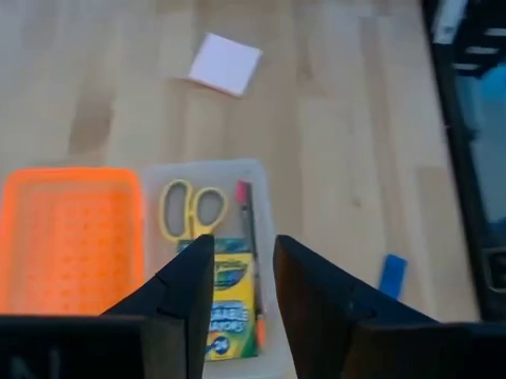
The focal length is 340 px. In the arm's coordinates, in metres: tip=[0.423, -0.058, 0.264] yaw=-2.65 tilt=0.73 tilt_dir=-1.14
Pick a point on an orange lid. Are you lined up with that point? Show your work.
Orange lid: pixel (66, 247)
Where the gripper would land if it went straight down: (213, 305)
Gap right in the image ≈ -0.155 m
Gap up in the image ≈ 0.057 m
Image right, in the arm's axes = (cos(yaw), sin(yaw)) = (cos(-2.65), sin(-2.65)) = (-0.882, -0.472)
Image up, in the arm's axes = (-sin(yaw), cos(yaw)) = (0.472, -0.882)
Move = gap right × image right + gap up × image up = -0.155 × (-0.882, -0.472) + 0.057 × (0.472, -0.882) = (0.164, 0.023) m
New position = tip + move = (0.423, -0.058) + (0.164, 0.023) = (0.587, -0.035) m
Distance to move = √(0.164² + 0.023²) = 0.166 m
Lined up (within 0.02 m)? 0.166 ≥ 0.02, so no
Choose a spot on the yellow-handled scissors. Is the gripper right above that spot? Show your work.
Yellow-handled scissors: pixel (191, 224)
Where the gripper would land if it went straight down: (213, 305)
Gap right in the image ≈ -0.024 m
Gap up in the image ≈ 0.083 m
Image right, in the arm's axes = (cos(yaw), sin(yaw)) = (cos(-2.65), sin(-2.65)) = (-0.882, -0.472)
Image up, in the arm's axes = (-sin(yaw), cos(yaw)) = (0.472, -0.882)
Move = gap right × image right + gap up × image up = -0.024 × (-0.882, -0.472) + 0.083 × (0.472, -0.882) = (0.060, -0.062) m
New position = tip + move = (0.423, -0.058) + (0.060, -0.062) = (0.483, -0.120) m
Distance to move = √(0.060² + (-0.062)²) = 0.086 m
Lined up (within 0.02 m)? 0.086 ≥ 0.02, so no
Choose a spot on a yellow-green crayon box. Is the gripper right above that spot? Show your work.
Yellow-green crayon box: pixel (233, 337)
Where the gripper would land if it went straight down: (213, 305)
Gap right in the image ≈ 0.017 m
Gap up in the image ≈ -0.030 m
Image right, in the arm's axes = (cos(yaw), sin(yaw)) = (cos(-2.65), sin(-2.65)) = (-0.882, -0.472)
Image up, in the arm's axes = (-sin(yaw), cos(yaw)) = (0.472, -0.882)
Move = gap right × image right + gap up × image up = 0.017 × (-0.882, -0.472) + (-0.030) × (0.472, -0.882) = (-0.029, 0.018) m
New position = tip + move = (0.423, -0.058) + (-0.029, 0.018) = (0.394, -0.040) m
Distance to move = √((-0.029)² + 0.018²) = 0.034 m
Lined up (within 0.02 m)? 0.034 ≥ 0.02, so no
